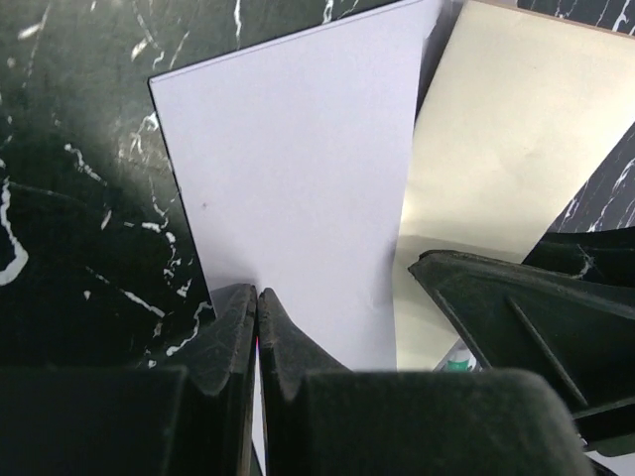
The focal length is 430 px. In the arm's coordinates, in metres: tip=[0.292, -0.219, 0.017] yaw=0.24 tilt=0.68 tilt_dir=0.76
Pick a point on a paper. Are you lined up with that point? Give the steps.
Paper: pixel (546, 84)
Going straight down, the gripper lands at: (252, 290)
Error right in the image ≈ 0.091 m
Error up in the image ≈ 0.064 m
Image right, in the arm's axes = (cos(yaw), sin(yaw)) = (cos(0.24), sin(0.24)) = (0.971, 0.238)
Image up, in the arm's axes = (-sin(yaw), cos(yaw)) = (-0.238, 0.971)
Move = error right · image right + error up · image up = 0.091 · (0.971, 0.238) + 0.064 · (-0.238, 0.971) = (0.073, 0.084) m
New position = tip + move = (0.292, -0.219) + (0.073, 0.084) = (0.365, -0.135) m
Length of the move = √(0.073² + 0.084²) = 0.111 m
Lined up (within 0.02 m)? 0.111 ≥ 0.02, so no
